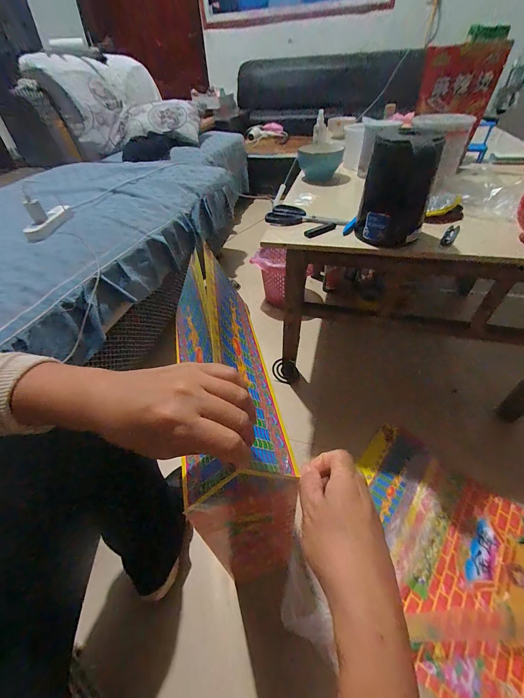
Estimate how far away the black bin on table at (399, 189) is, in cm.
55.5
